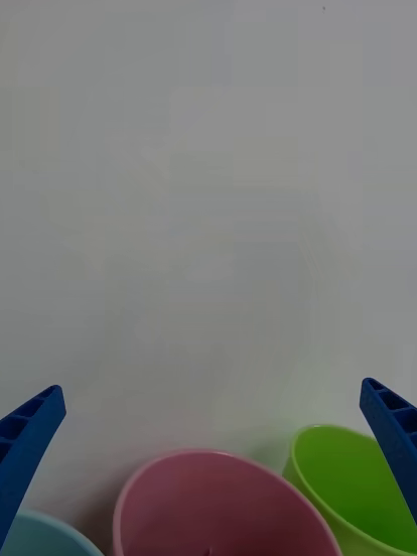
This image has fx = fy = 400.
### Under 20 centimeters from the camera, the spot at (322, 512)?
No.

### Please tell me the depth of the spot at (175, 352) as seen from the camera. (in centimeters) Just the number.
31.5

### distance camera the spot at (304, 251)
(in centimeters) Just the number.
36.4

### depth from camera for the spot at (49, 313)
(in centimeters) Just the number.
24.8

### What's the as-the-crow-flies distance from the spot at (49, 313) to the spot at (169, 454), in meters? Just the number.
0.162

